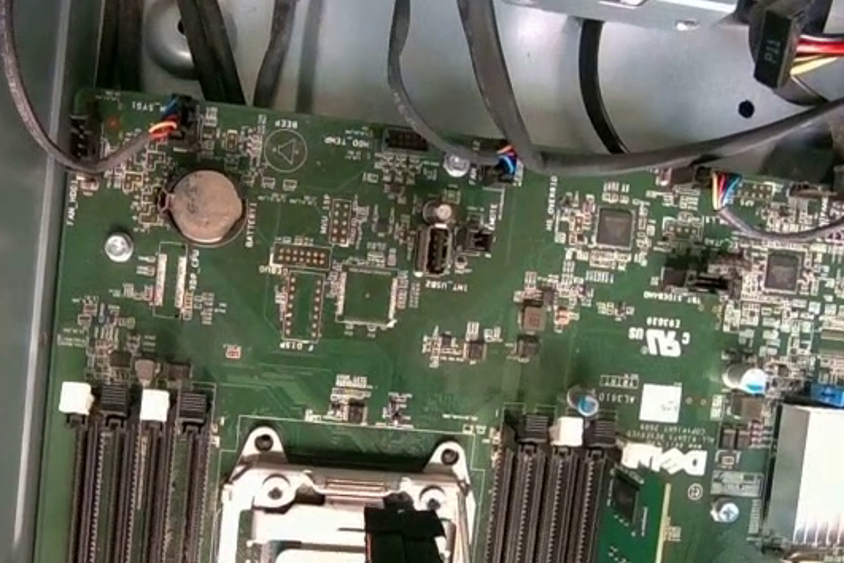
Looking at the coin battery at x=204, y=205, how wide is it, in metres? My estimate is 0.020 m.
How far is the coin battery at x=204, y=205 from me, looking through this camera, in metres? 0.175 m.
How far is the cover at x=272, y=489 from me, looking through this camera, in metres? The depth is 0.180 m.
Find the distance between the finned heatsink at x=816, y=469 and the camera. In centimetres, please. That's 19.2 cm.
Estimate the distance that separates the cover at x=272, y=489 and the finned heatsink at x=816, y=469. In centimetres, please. Around 16.7 cm.
